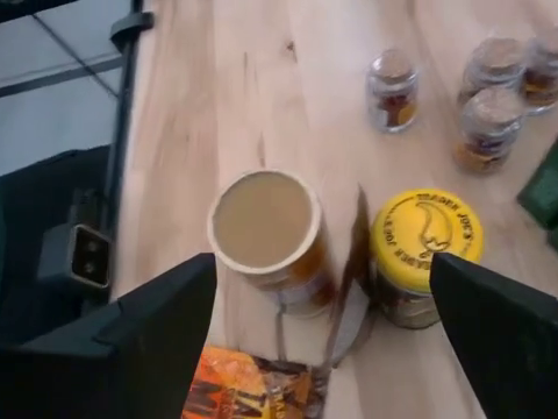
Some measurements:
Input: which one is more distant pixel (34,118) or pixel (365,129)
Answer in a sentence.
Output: Pixel (34,118) is more distant.
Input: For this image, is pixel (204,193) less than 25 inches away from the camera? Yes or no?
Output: yes
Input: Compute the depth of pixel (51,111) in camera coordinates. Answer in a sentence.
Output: Pixel (51,111) sits about 66.6 inches away.
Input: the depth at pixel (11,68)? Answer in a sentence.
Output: I'd say 75.5 inches.
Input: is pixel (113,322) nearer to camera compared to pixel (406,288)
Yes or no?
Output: yes
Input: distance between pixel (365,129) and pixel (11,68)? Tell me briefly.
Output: Roughly 87.3 inches in a straight line.
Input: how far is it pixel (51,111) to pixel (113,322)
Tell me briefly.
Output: Best guess: 76.6 inches.
